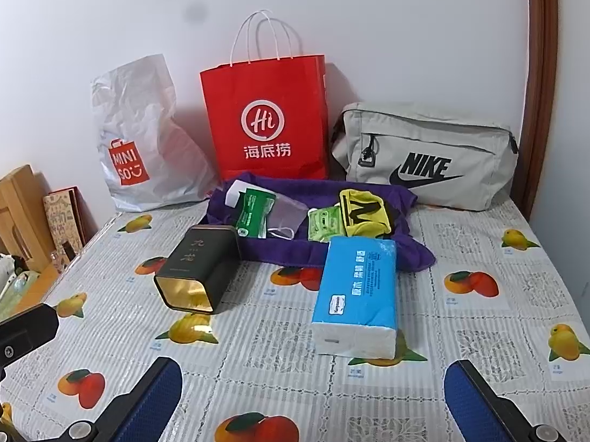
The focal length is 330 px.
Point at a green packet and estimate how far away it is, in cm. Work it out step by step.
Position in the image: (323, 221)
Opposite edges: (308, 227), (342, 220)
Span in pixels = sqrt((342 - 308)^2 + (227 - 220)^2) = 35 px
Physical span: about 5.4 cm
Depth = focal length * physical span / span in pixels = 330 * 5.4 / 35 = 50.9 cm
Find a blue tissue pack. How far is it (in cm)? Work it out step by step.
Position in the image: (356, 302)
Opposite edges: (317, 295), (395, 299)
Span in pixels = sqrt((395 - 317)^2 + (299 - 295)^2) = 78 px
Physical span: about 8.5 cm
Depth = focal length * physical span / span in pixels = 330 * 8.5 / 78 = 36.0 cm
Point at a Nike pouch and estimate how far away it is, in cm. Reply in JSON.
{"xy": [452, 160], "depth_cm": 55.6}
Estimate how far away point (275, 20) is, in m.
0.557
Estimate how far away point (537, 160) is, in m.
0.644
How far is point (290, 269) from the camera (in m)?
0.489
